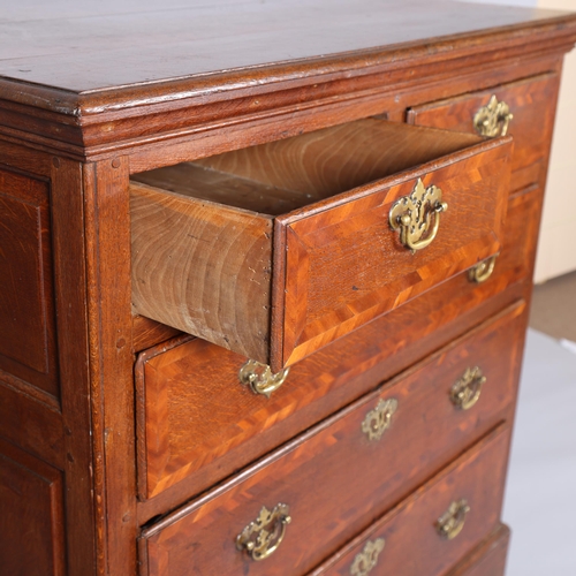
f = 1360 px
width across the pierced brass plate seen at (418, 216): 8cm
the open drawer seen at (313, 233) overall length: 45cm
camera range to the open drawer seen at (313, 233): 152cm
